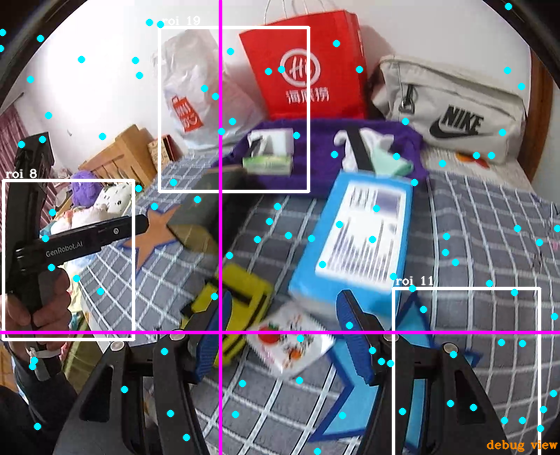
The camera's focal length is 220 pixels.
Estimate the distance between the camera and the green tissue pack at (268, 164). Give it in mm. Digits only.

309

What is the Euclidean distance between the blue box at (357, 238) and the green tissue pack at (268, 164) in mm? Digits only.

192

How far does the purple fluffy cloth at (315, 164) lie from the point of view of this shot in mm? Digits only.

351

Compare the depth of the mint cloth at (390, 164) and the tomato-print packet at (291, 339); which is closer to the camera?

tomato-print packet

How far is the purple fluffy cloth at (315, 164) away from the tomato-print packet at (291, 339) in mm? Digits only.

279

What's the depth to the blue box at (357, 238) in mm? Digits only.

178

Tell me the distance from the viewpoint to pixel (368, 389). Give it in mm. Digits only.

143

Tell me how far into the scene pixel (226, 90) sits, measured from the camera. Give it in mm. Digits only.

392

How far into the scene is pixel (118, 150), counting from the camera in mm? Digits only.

799

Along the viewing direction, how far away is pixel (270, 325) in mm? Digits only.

195

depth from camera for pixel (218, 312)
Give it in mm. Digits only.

92

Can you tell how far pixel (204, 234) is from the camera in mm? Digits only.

247

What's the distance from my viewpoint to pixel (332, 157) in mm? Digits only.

354

